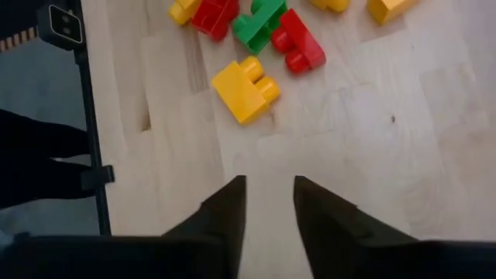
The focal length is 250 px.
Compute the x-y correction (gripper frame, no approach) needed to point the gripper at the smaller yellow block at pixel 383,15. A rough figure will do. 13 centimetres right, 9 centimetres up
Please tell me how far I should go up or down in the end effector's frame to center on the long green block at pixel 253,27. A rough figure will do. 8 centimetres up
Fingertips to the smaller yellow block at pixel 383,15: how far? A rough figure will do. 25 centimetres
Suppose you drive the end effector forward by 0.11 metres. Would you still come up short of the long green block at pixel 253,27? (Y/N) Y
